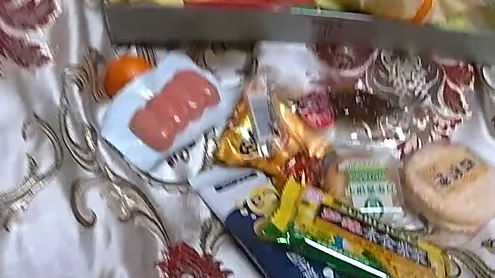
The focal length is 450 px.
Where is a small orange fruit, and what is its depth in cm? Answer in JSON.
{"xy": [125, 68], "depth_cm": 28.8}
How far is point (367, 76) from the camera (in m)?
0.331
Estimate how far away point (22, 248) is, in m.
0.211
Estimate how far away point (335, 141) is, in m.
0.297
